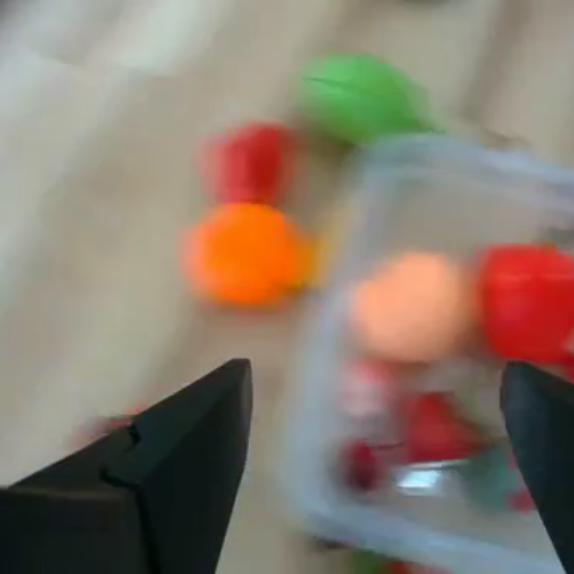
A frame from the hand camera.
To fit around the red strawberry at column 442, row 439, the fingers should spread twenty-eight millimetres.
